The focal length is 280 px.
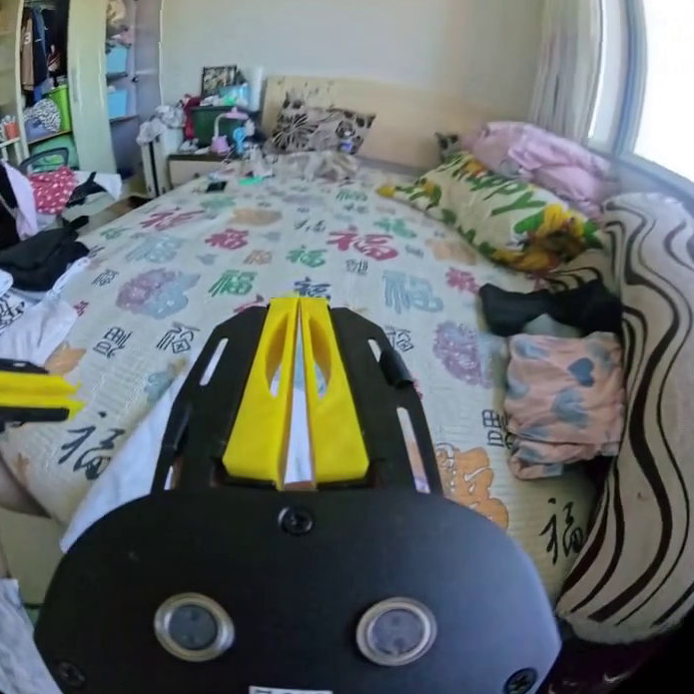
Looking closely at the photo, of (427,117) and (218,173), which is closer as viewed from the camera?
(218,173)

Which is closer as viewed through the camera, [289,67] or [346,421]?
[346,421]

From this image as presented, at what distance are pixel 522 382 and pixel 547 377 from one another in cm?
4.1

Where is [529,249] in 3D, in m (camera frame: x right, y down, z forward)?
(0.573, -0.274, 0.741)

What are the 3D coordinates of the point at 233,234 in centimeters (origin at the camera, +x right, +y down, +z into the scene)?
(-30.1, -29.8, 66.4)

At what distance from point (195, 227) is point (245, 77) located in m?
1.598

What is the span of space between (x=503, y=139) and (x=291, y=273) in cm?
103.0

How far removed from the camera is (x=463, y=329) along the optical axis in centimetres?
54.2

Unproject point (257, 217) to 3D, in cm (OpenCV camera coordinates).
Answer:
(-27.1, -39.6, 76.9)

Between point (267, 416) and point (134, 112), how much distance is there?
2948 mm

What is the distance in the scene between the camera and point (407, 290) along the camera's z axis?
1.962 feet

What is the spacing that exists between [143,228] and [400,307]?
77.1 cm

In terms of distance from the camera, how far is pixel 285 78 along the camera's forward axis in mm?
1285

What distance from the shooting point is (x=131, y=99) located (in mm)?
1272

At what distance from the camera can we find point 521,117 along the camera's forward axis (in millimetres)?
1317

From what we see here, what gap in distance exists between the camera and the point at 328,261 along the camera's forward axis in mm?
626

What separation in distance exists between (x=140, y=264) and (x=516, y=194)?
111.5 centimetres

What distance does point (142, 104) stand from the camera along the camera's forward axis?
134.3 cm

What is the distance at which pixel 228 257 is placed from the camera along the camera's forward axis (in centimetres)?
58.1

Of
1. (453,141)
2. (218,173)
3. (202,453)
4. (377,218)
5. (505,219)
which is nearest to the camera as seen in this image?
(202,453)

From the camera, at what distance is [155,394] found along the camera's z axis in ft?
1.061

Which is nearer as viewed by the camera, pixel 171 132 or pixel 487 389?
pixel 487 389

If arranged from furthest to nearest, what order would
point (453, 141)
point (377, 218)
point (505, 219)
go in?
point (453, 141) > point (377, 218) > point (505, 219)
